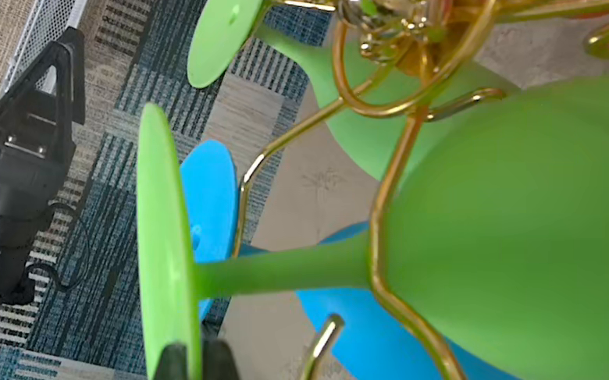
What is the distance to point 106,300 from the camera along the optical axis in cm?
80.6

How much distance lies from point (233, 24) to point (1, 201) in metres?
0.243

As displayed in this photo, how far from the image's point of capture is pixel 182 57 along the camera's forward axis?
0.753 meters

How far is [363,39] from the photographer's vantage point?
16.3 cm

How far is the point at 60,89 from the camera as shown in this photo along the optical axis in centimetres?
33.6

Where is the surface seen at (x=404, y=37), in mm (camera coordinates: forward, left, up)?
(155, -28, 41)

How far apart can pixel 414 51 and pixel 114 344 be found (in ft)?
2.597

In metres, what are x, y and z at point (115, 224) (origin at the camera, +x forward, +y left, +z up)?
(0.779, 0.285, -0.050)

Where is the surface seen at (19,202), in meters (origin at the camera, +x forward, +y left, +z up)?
(0.366, 0.209, -0.011)

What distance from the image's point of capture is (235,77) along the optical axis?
80.2cm

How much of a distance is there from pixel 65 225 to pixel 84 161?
92 mm

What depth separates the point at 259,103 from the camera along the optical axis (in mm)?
834

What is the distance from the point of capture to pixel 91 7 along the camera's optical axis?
0.671 meters

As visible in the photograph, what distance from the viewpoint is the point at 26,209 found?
1.225ft

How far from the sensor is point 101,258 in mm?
783

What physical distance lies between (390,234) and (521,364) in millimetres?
39
